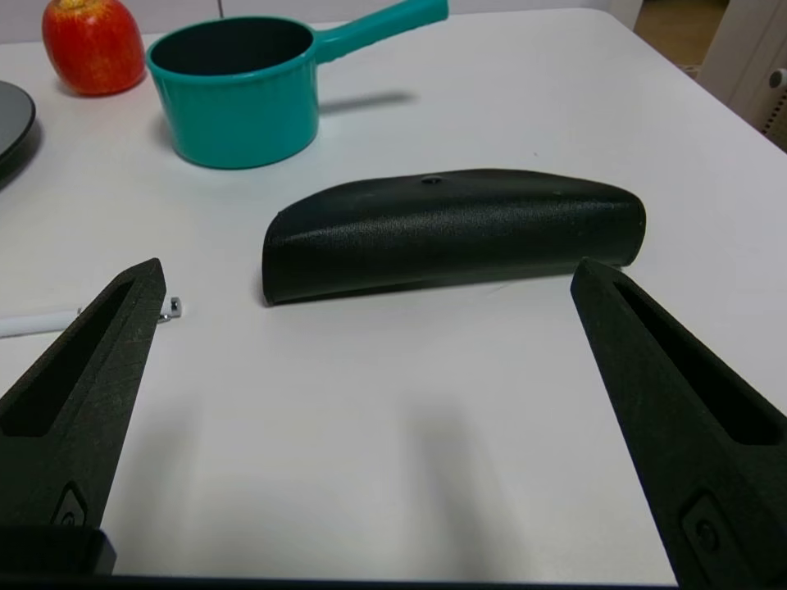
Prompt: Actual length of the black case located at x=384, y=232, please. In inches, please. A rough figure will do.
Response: Around 7in long.

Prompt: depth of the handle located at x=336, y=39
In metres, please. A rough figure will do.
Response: The camera is 0.34m from the handle located at x=336, y=39.

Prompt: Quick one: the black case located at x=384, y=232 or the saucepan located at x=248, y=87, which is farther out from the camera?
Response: The saucepan lies farther out.

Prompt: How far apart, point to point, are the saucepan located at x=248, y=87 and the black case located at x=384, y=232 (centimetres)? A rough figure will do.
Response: Estimated: 14cm.

